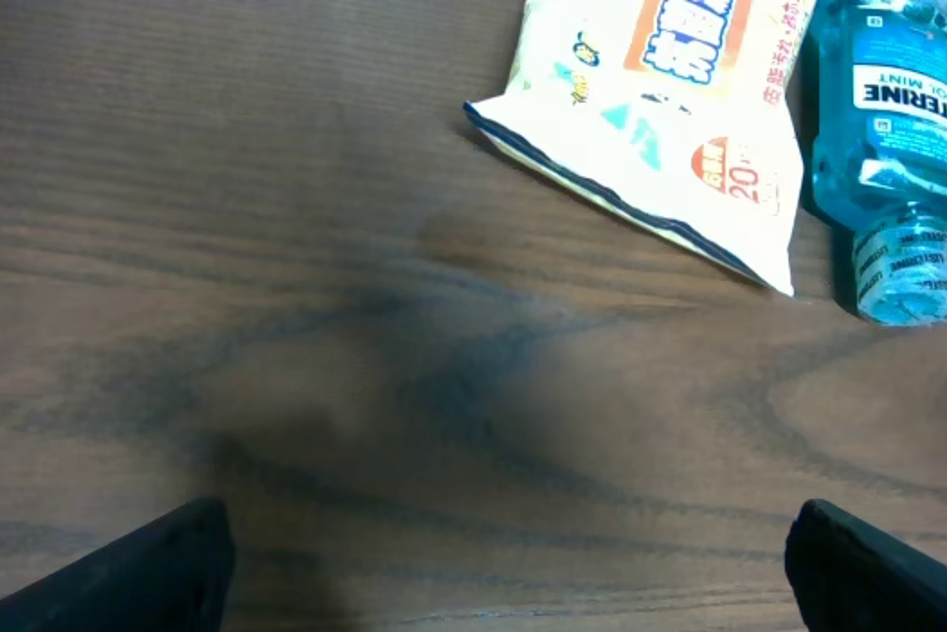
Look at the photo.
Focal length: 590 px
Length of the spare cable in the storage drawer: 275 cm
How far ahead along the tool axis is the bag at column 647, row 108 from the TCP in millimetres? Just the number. 152
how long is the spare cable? 275 cm
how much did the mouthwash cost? Can't tell the price from the photo.
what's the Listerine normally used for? rinsing your mouth
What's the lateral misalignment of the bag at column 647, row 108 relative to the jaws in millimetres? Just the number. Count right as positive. 51
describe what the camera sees A dark wood-grain surface with a white plastic packet and a blue Listerine bottle at the upper right, and two black gripper fingertips at the bottom corners.
